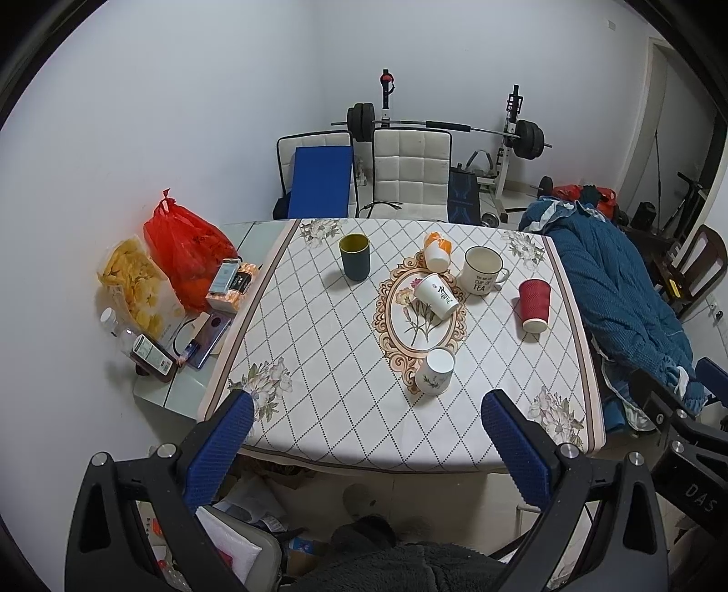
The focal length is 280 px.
Query: camera to the spot at (560, 111) distance pls
(Unit: meters)
Result: 1.50
Query: camera to the spot at (489, 414) distance pls
(Unit: meters)
Result: 0.10
Query: camera to the spot at (191, 193) distance pls
(Unit: meters)
Result: 0.73
Query: camera to the spot at (171, 464) distance pls
(Unit: meters)
Result: 0.06
Query: camera to the spot at (293, 216) distance pls
(Unit: meters)
Result: 1.26
Query: camera to the spot at (379, 500) distance pls
(Unit: meters)
Result: 0.93
